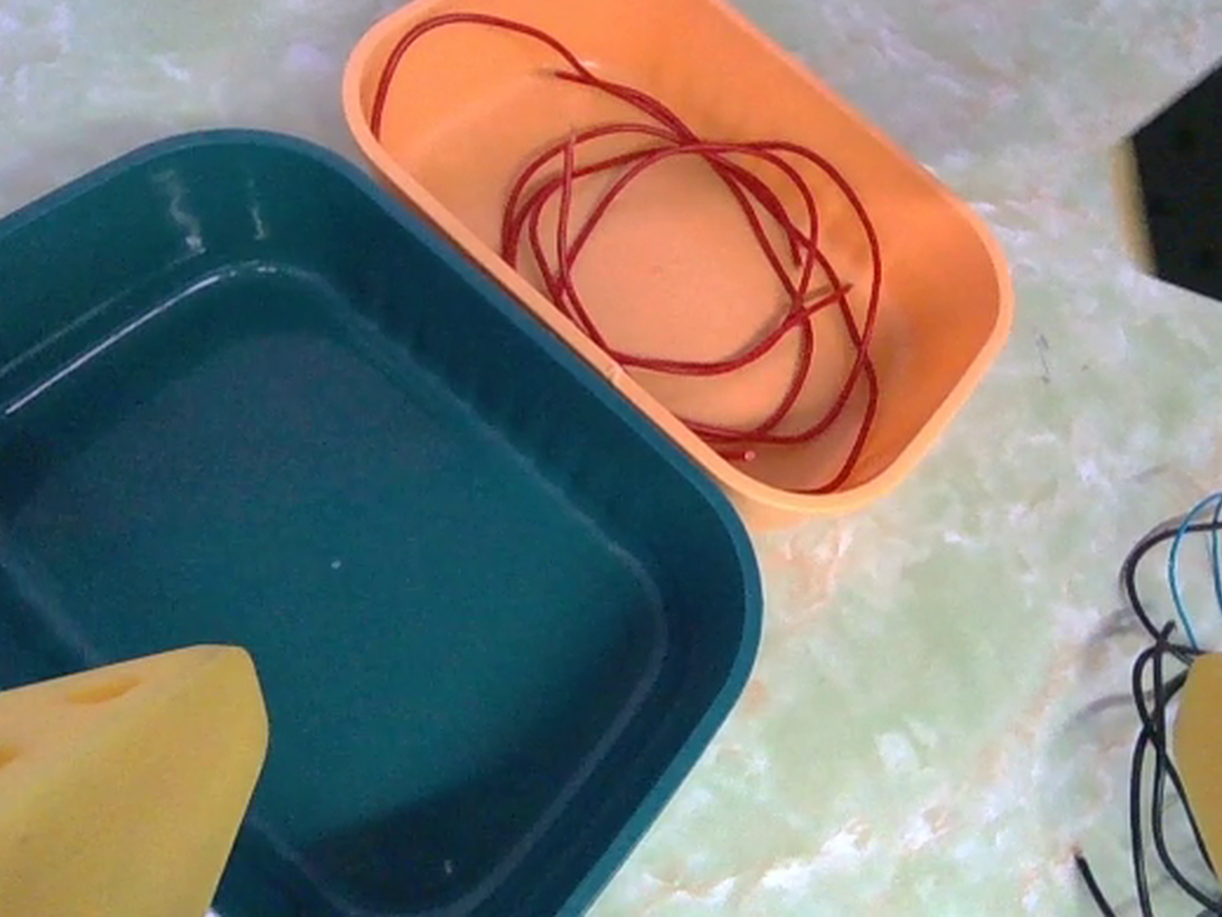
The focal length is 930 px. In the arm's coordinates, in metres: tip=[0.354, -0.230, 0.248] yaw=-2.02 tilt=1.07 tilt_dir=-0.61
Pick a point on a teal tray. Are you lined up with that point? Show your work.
Teal tray: at (262, 424)
Spot straight below the gripper: (505, 805)
Gap right in the picture ≈ -0.097 m
Gap up in the picture ≈ 0.112 m
Picture right, in the arm's axes = (cos(yaw), sin(yaw)) = (cos(-2.02), sin(-2.02)) = (-0.434, -0.901)
Picture up, in the arm's axes = (-sin(yaw), cos(yaw)) = (0.901, -0.434)
Move = gap right · picture right + gap up · picture up = -0.097 · (-0.434, -0.901) + 0.112 · (0.901, -0.434) = (0.143, 0.039) m
New position = tip + move = (0.354, -0.230) + (0.143, 0.039) = (0.497, -0.191) m
Distance to move = √(0.143² + 0.039²) = 0.148 m
Lined up (within 0.02 m)? 0.148 ≥ 0.02, so no
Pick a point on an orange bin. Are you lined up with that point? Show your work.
Orange bin: at (673, 276)
Spot straight below the gripper: (505, 805)
Gap right in the picture ≈ 0.043 m
Gap up in the picture ≈ 0.203 m
Picture right, in the arm's axes = (cos(yaw), sin(yaw)) = (cos(-2.02), sin(-2.02)) = (-0.434, -0.901)
Picture up, in the arm's axes = (-sin(yaw), cos(yaw)) = (0.901, -0.434)
Move = gap right · picture right + gap up · picture up = 0.043 · (-0.434, -0.901) + 0.203 · (0.901, -0.434) = (0.164, -0.127) m
New position = tip + move = (0.354, -0.230) + (0.164, -0.127) = (0.518, -0.357) m
Distance to move = √(0.164² + (-0.127)²) = 0.207 m
Lined up (within 0.02 m)? 0.207 ≥ 0.02, so no
